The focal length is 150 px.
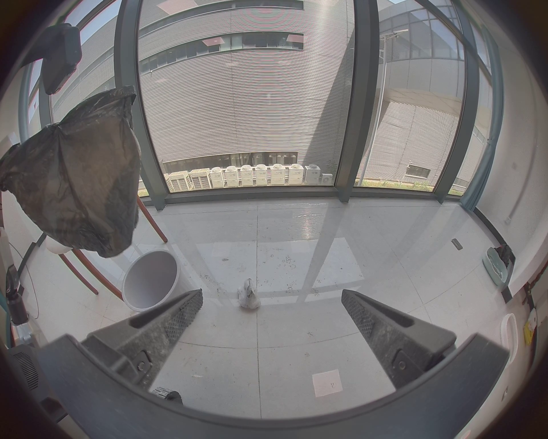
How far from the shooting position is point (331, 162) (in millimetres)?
1064

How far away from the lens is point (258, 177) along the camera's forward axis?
110.9 cm

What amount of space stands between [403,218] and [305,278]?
100.0 centimetres

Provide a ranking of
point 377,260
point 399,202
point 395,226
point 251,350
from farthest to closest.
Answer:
point 399,202, point 395,226, point 377,260, point 251,350

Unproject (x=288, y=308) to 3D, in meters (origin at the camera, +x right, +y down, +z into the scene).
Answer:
(0.057, 0.350, 0.542)

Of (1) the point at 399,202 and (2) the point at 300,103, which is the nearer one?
(2) the point at 300,103

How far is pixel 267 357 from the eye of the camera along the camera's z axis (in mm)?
401

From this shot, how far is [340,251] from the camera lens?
2.459 feet

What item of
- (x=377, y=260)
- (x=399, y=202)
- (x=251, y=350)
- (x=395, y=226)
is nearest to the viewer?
(x=251, y=350)

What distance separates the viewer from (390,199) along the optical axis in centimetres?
118.8

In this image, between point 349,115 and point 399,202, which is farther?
point 399,202

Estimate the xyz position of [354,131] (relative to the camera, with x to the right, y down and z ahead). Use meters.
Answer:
(0.521, -0.579, 0.805)

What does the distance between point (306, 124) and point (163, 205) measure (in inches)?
48.62

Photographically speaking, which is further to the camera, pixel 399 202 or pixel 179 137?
pixel 399 202

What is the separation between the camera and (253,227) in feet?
2.918

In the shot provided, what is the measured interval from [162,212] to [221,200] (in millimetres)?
489

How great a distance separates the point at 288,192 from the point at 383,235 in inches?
28.96

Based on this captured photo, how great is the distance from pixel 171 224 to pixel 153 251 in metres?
0.542

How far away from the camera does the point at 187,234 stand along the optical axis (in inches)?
32.98

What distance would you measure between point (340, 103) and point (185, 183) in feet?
4.237

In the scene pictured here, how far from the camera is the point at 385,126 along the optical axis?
0.852 metres

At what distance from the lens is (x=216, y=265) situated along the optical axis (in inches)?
27.10

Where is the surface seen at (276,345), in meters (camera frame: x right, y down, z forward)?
(0.010, 0.443, 0.433)
